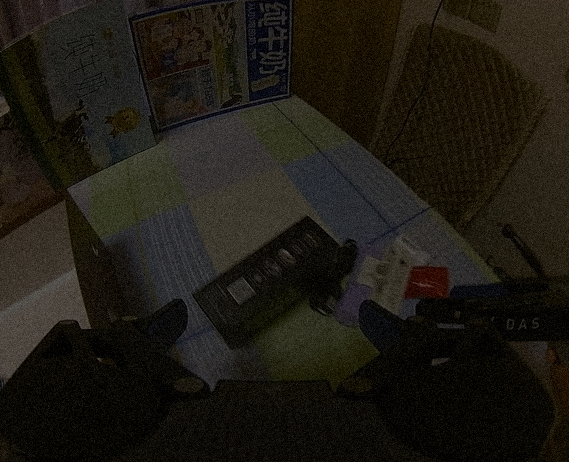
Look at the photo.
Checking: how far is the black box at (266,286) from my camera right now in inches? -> 8.8 in
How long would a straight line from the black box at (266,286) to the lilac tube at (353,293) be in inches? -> 3.9 in
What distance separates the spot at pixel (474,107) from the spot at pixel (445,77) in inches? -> 4.5 in
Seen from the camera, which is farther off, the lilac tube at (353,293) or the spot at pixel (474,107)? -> the spot at pixel (474,107)
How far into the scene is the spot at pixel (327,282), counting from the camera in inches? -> 11.5 in
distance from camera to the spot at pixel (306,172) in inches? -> 16.6 in
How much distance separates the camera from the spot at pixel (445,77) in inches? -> 23.9 in
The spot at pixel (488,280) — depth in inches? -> 12.5 in
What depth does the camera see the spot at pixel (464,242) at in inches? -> 14.0 in
